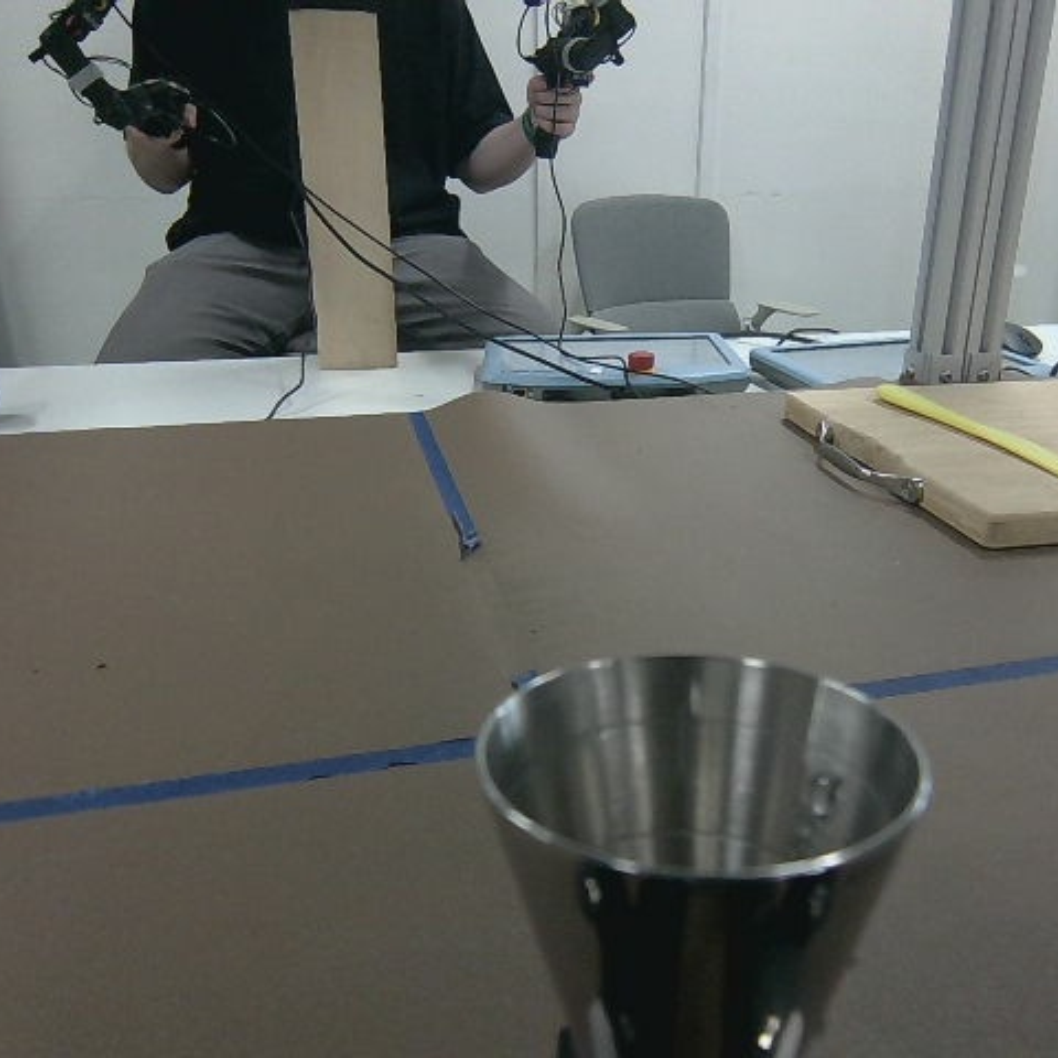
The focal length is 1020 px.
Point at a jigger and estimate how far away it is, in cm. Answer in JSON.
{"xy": [704, 814], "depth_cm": 20.9}
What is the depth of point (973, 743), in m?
0.33
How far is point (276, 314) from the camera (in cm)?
149.1
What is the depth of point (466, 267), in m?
1.52
